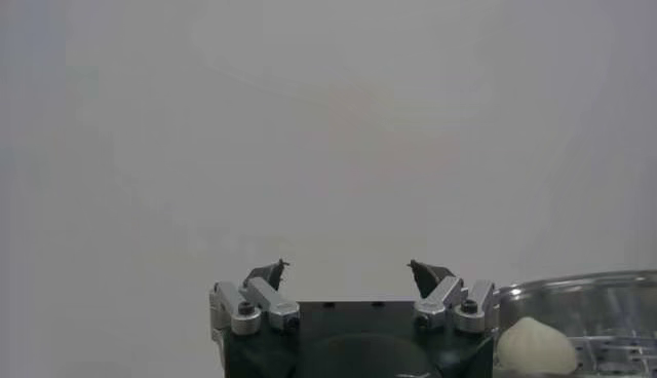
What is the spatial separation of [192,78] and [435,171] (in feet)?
1.356

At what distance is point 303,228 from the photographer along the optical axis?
1.760 ft

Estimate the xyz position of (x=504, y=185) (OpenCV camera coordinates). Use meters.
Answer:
(0.302, -0.016, 0.579)

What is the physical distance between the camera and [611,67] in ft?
1.968

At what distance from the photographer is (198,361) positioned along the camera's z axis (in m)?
0.511

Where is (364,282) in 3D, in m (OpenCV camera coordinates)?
(0.059, 0.142, 0.547)

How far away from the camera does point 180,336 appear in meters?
0.509

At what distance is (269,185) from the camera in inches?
20.89

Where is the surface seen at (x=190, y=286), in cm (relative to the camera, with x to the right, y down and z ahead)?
(-21.0, 13.9, 51.4)

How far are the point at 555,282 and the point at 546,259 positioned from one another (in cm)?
18.8

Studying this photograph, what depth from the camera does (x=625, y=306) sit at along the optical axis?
0.399 meters

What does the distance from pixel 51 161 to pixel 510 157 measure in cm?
72.4

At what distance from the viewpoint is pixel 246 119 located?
1.726 feet

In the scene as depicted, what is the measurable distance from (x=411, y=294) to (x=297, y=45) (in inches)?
17.22

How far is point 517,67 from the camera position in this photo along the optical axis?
0.579 meters

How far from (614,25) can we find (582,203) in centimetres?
32.3

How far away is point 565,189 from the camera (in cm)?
59.5

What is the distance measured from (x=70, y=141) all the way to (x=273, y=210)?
314 millimetres
